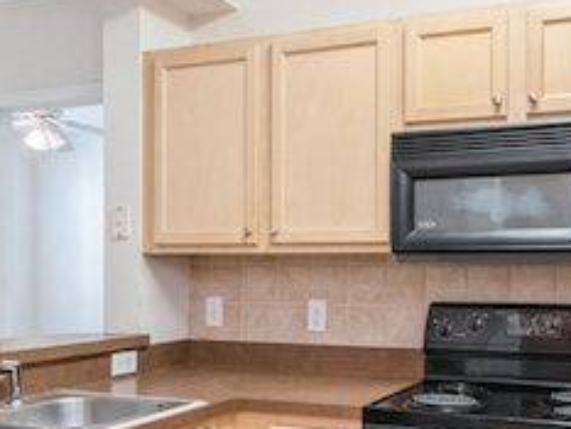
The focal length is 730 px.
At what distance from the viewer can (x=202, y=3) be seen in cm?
295

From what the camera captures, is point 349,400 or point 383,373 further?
point 383,373

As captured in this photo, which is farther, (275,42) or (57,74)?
(57,74)

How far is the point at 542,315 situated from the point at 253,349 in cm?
112

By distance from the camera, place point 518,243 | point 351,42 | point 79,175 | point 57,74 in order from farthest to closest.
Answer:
point 79,175
point 57,74
point 351,42
point 518,243

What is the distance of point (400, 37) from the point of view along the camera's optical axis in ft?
7.74

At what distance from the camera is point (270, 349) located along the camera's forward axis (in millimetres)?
2783

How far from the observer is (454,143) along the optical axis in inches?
86.2

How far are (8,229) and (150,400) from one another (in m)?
1.82

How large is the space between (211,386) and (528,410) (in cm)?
103

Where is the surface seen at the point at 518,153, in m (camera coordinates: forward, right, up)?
(2.08, 0.68, 0.18)

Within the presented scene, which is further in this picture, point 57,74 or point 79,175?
point 79,175

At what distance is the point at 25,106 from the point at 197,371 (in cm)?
160

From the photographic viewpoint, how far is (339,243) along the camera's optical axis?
94.6 inches

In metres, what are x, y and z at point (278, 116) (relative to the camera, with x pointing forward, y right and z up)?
(2.55, -0.01, 0.33)

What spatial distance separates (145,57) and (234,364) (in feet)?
3.94

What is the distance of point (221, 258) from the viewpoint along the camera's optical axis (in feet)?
9.67

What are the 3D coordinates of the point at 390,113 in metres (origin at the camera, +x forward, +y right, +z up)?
(2.34, 0.34, 0.32)

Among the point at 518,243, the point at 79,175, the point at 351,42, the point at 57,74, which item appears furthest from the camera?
the point at 79,175

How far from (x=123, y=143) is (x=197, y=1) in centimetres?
61

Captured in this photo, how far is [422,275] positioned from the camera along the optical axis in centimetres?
254

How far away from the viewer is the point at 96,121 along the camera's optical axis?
15.5 ft

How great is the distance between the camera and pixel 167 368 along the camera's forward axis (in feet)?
9.23
